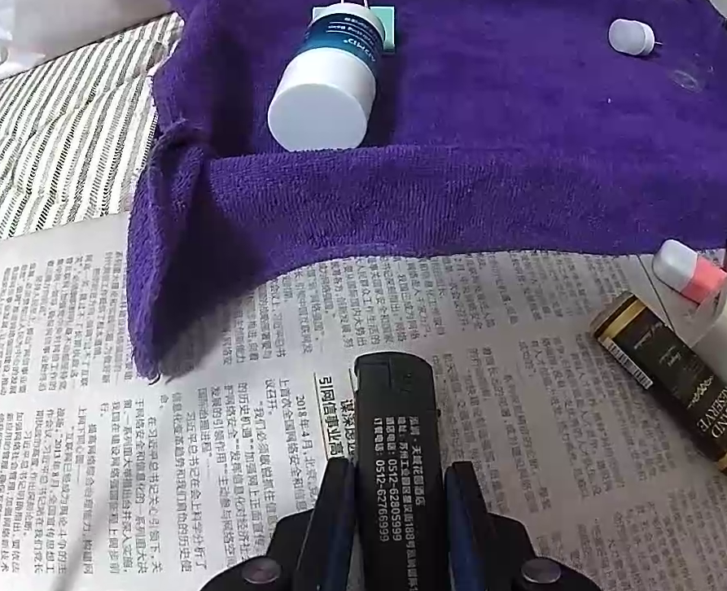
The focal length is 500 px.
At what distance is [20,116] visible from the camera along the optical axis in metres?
0.228

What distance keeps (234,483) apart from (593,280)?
0.132 meters

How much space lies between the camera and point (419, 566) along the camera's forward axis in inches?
3.98

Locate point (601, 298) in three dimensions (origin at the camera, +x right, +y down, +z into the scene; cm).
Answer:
(8.0, 0.0, 15.6)

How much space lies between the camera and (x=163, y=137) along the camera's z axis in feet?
0.410

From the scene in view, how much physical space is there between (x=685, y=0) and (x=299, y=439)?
378mm

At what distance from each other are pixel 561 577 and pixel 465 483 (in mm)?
36

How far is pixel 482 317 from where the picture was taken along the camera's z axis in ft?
0.493

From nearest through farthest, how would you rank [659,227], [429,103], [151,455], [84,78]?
[151,455] < [659,227] < [429,103] < [84,78]

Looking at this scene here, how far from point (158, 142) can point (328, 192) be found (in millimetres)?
50

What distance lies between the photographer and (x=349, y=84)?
16.2 centimetres

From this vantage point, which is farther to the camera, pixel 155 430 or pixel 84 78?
pixel 84 78

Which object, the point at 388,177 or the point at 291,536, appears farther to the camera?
the point at 388,177

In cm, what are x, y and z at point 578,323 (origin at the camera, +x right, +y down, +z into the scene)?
(6.9, 0.8, 15.0)

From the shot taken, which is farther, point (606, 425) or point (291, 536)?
point (606, 425)

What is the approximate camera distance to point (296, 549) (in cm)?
8.4

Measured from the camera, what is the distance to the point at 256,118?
199mm

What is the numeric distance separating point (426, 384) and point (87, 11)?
304mm

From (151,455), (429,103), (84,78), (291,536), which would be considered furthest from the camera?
(84,78)

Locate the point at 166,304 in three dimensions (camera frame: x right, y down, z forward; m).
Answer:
(-0.051, 0.002, 0.123)

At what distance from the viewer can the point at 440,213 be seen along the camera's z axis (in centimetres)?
14.9

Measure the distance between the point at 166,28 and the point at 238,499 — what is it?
0.291 m

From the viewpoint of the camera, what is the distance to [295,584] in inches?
2.88
